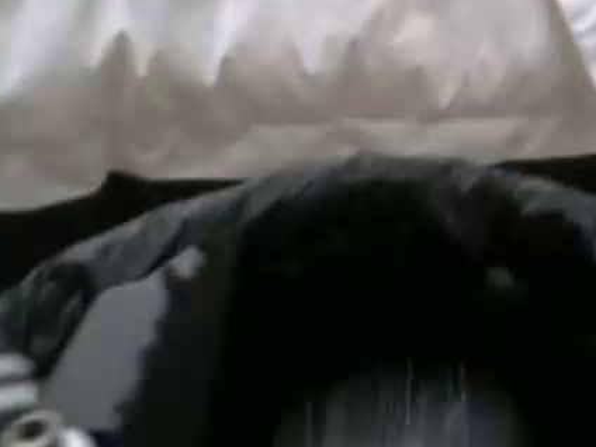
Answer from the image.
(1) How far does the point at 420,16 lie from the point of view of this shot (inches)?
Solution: 23.3 in.
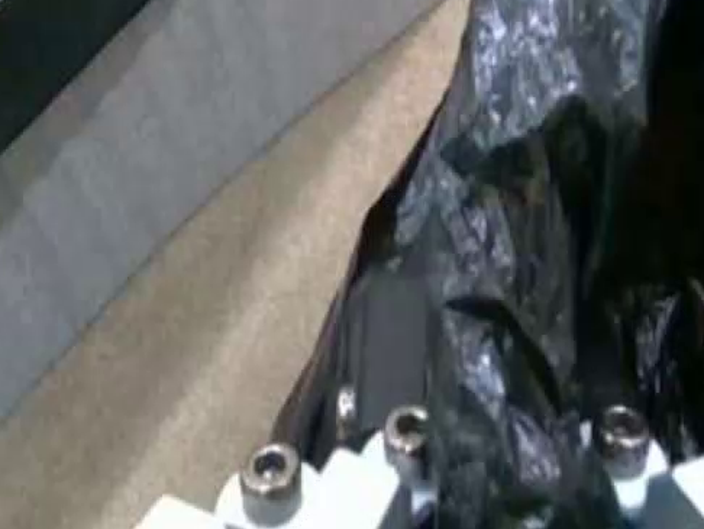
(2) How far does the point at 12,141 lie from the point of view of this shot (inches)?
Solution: 16.3 in.
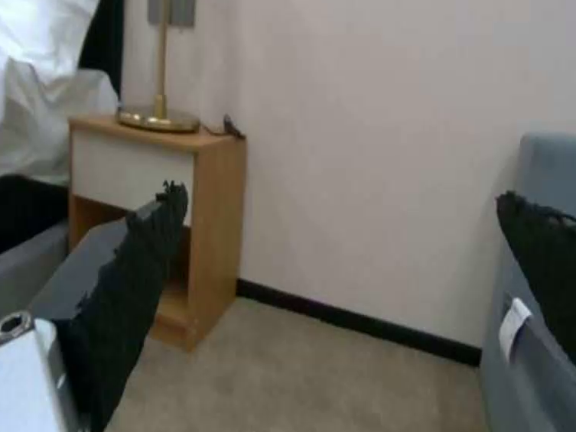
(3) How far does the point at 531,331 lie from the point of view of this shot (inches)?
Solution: 27.2 in.
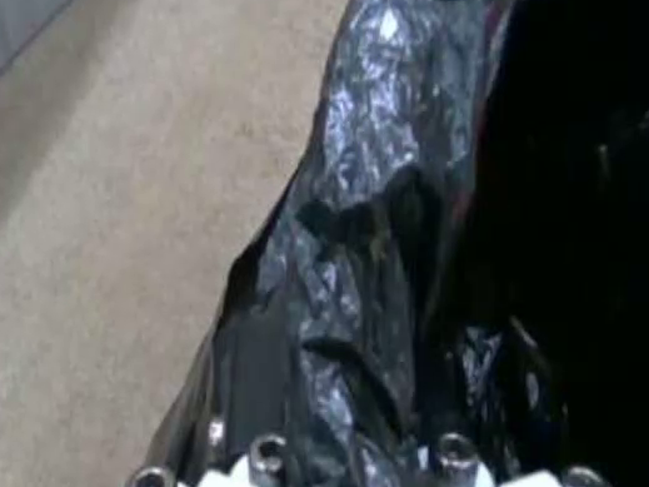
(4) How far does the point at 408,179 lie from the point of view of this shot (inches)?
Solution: 4.1 in.
